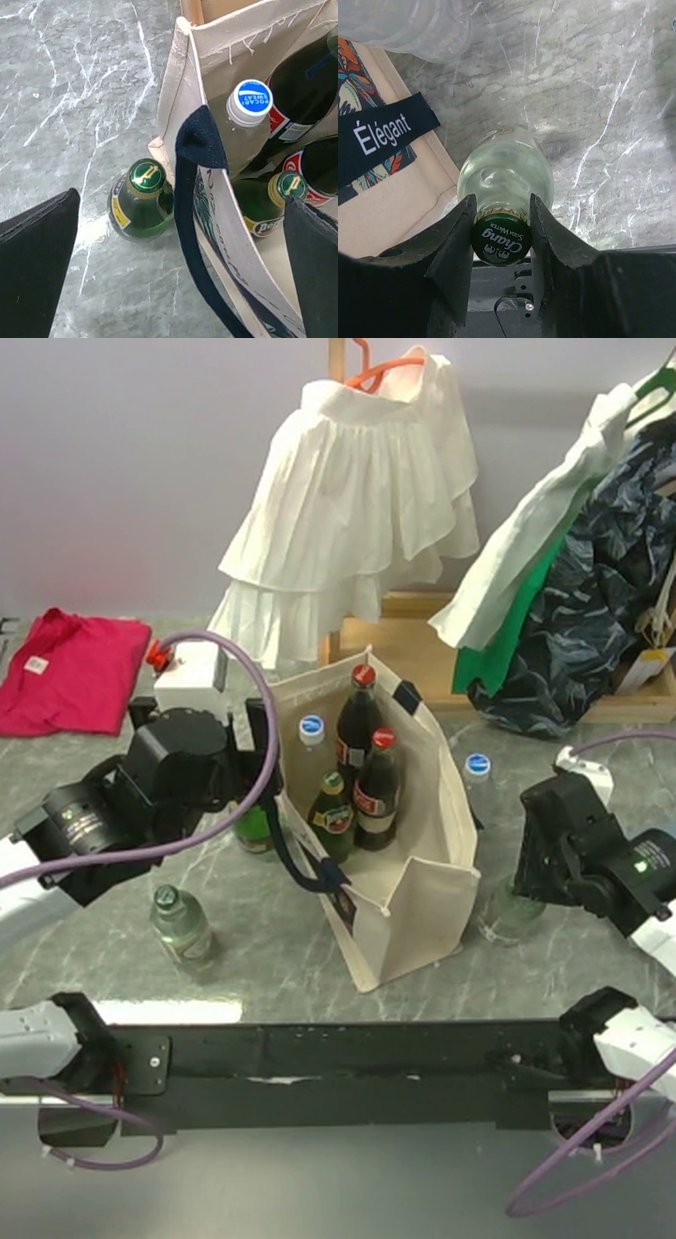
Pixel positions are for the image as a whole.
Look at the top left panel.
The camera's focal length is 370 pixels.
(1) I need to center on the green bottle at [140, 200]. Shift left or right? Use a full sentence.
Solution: From the hand's current position, the green bottle at [140, 200] is to the left.
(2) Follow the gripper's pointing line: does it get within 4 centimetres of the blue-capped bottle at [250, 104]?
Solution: No
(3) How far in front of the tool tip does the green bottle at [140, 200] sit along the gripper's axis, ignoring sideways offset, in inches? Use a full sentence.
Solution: The green bottle at [140, 200] lies ahead of the gripper tips, along the gripper axis, by 2.8 inches.
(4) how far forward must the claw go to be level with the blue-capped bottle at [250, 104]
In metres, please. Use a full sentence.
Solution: Only counting the approach direction, the blue-capped bottle at [250, 104] is forward of the fingertip plane by 0.118 metres.
